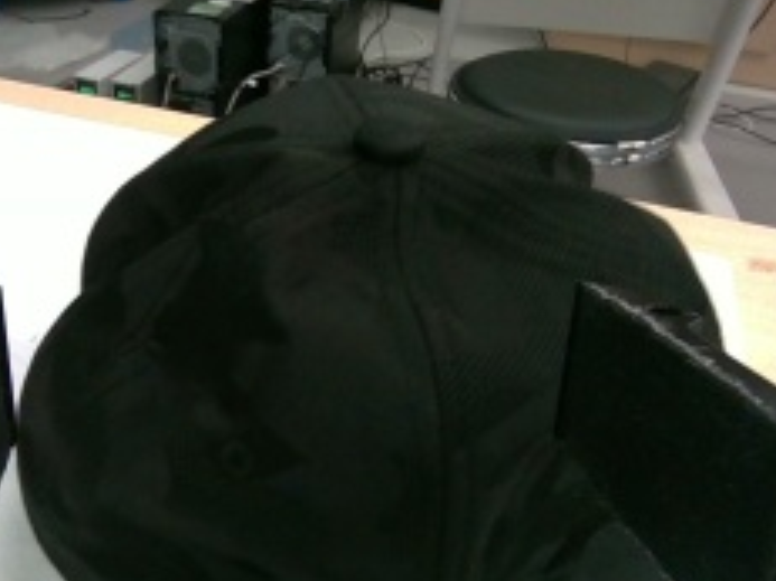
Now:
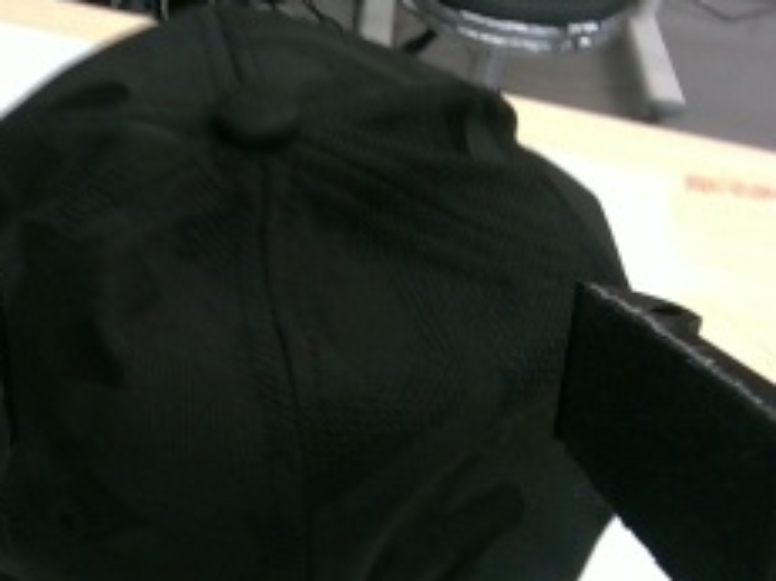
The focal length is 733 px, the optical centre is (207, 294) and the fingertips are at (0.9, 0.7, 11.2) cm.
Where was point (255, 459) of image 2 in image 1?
[398, 405]
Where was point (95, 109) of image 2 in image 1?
[249, 142]
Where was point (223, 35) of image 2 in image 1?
[347, 94]
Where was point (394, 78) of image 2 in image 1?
[491, 126]
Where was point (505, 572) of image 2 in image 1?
[611, 559]
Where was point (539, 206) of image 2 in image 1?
[622, 223]
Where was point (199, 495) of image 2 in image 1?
[349, 441]
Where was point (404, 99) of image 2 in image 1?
[503, 137]
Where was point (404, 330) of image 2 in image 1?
[519, 312]
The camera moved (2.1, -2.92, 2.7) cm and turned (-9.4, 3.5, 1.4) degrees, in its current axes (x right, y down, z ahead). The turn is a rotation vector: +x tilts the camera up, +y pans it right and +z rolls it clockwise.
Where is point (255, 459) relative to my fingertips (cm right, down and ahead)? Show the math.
Match in image 1: (398, 405)
Lens distortion: small
Without the rotation = (398, 405) rotated by (9.4, -3.5, -1.4) degrees = (350, 279)
Disparity in y = 279 − 459 = -180 px
Pixels from centre = 279 − 294 = -15 px
Depth = (focal length × move down − pixels from centre × move ahead) / disparity = (733 × (-2.92) − (-15) × 2.7) / (-180) = (-2140.36 − (-40.5)) / (-180) = -2099.86 / (-180) = 11.7 cm
Right of the camera = (x − centre x) × depth / focal length = (255 − 207) × 11.7 / 733 = 0.8 cm
Down from the camera = (y − centre y) × depth / focal length = (459 − 294) × 11.7 / 733 = 2.6 cm
From the fingertips = (right, down, depth) − fingertips = (0.8, 2.6, 11.7) − (0.9, 0.7, 11.2) = (-0.1, 1.9, 0.5) cm
If I closed now, would that point be between the fingertips? no
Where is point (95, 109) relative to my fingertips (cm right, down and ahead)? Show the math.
Match in image 1: (249, 142)
Lens distortion: small
Without the rotation = (249, 142) rotated by (9.4, -3.5, -1.4) degrees = (200, 11)
Disparity in x = 200 − 95 = 105 px
Pixels from centre = 200 − 207 = -7 px
Depth = (focal length × move right − pixels from centre × move ahead) / disparity = (733 × 2.1 − (-7) × 2.7) / 105 = (1539.3 − (-18.9)) / 105 = 1558.2 / 105 = 14.8 cm
Right of the camera = (x − centre x) × depth / focal length = (95 − 207) × 14.8 / 733 = -2.3 cm
Down from the camera = (y − centre y) × depth / focal length = (109 − 294) × 14.8 / 733 = -3.7 cm
From the fingertips = (right, down, depth) − fingertips = (-2.3, -3.7, 14.8) − (0.9, 0.7, 11.2) = (-3.2, -4.4, 3.6) cm
If I closed now, would that point be between the fingertips? no
